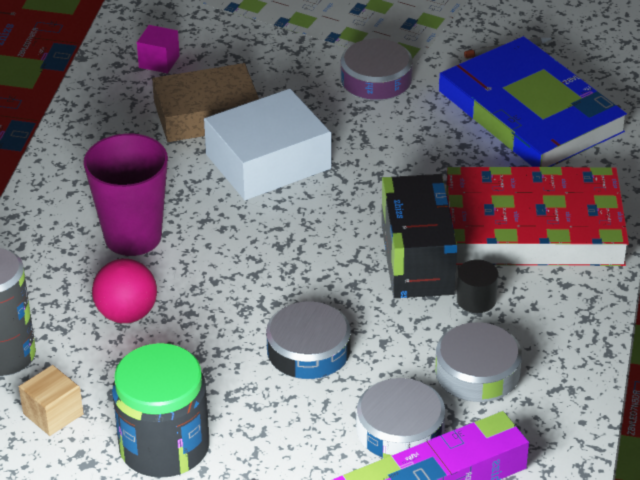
1. How far back from the can located at 308,340 is the box located at 199,98 along the optical axis? (in cm) No need to be exact.
30 centimeters
2. does pixel 357,185 sit closer to the lens than pixel 443,421 does
Write 1 for yes and 0 for no.
0
3. Depth to pixel 305,473, please. (in cm) No need to be exact.
181 centimeters
4. Distance, the ball located at 124,291 to the box located at 199,98? (in cm) No need to be exact.
35 centimeters
5. How far is pixel 161,429 from the can located at 308,340? (in cm) No need to be exact.
21 centimeters
6. How far is the ball located at 124,291 from where the picture was taken? (in cm) No need to be exact.
192 centimeters
